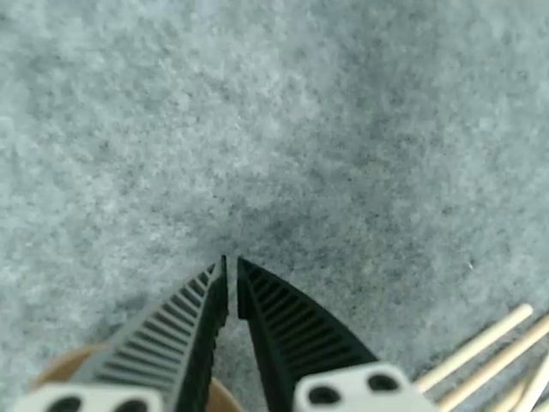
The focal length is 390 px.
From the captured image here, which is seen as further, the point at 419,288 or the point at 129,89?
the point at 419,288

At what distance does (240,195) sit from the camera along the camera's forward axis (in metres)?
0.124

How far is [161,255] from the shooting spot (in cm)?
12.3

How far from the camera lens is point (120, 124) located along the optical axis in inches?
4.35

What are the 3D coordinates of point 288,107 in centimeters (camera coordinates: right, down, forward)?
(0.7, -2.9, 11.9)

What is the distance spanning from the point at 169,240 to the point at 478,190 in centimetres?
11.3

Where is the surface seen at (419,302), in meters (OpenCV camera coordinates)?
(0.061, 0.040, 0.155)

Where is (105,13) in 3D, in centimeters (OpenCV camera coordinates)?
(-4.2, -4.9, 10.3)

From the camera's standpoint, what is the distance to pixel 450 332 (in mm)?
163

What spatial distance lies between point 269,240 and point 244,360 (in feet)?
0.156

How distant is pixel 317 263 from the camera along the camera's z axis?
13.8 centimetres

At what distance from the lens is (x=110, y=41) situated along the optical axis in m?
0.104

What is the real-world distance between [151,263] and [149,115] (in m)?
0.046

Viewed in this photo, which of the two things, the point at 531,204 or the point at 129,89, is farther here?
the point at 531,204

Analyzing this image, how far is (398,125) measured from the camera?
0.130 meters

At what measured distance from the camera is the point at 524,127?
5.57 inches

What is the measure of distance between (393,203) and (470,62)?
53 millimetres

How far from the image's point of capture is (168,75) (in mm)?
109

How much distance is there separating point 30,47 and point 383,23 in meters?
0.099
